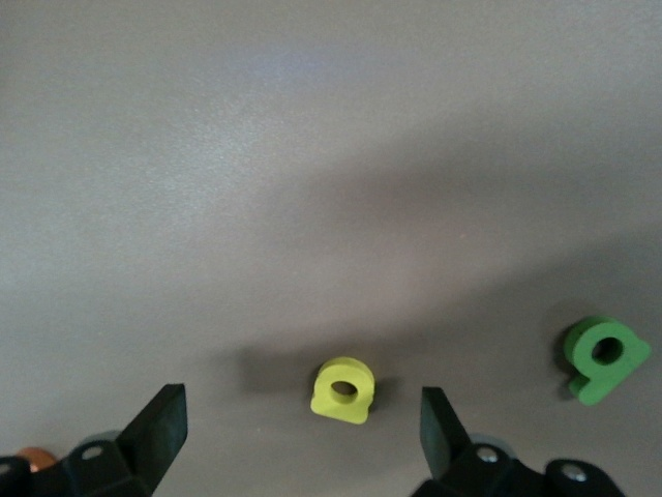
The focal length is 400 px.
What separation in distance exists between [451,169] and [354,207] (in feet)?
0.13

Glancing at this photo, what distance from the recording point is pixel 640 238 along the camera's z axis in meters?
0.15

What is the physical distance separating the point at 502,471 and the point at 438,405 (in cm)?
3.5

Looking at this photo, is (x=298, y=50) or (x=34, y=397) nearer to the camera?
(x=298, y=50)

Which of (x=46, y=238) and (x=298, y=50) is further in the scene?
(x=46, y=238)

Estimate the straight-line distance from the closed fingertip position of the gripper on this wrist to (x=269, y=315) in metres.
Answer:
0.04

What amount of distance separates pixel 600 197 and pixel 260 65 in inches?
5.30

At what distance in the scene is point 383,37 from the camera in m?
0.14

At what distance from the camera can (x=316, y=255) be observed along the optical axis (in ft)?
0.53

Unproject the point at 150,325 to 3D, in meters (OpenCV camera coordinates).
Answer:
(-0.080, 0.033, 0.174)

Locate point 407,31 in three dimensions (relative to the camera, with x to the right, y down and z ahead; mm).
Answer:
(26, -77, 141)

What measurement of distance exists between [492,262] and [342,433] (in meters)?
0.10

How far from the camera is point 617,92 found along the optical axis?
0.453 feet

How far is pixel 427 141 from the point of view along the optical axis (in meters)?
0.15

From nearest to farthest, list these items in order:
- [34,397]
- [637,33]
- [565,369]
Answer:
[637,33] → [565,369] → [34,397]

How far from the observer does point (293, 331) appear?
16.8cm

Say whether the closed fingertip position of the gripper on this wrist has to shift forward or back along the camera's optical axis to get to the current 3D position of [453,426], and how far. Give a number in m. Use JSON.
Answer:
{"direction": "back", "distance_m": 0.045}

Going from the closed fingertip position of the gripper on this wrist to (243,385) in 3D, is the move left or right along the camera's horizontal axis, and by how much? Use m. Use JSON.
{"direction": "left", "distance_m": 0.029}

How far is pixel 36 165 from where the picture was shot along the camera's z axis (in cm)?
16.5

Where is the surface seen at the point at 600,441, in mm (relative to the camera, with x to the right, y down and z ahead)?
(110, 79, 164)

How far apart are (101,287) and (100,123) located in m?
0.07

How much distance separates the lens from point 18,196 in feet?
0.55

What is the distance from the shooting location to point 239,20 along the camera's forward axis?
146mm

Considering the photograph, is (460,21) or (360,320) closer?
(460,21)

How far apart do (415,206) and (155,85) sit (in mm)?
111

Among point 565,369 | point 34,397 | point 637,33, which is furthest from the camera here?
point 34,397

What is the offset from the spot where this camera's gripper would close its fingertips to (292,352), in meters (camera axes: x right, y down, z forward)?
(-0.007, -0.016, 0.006)
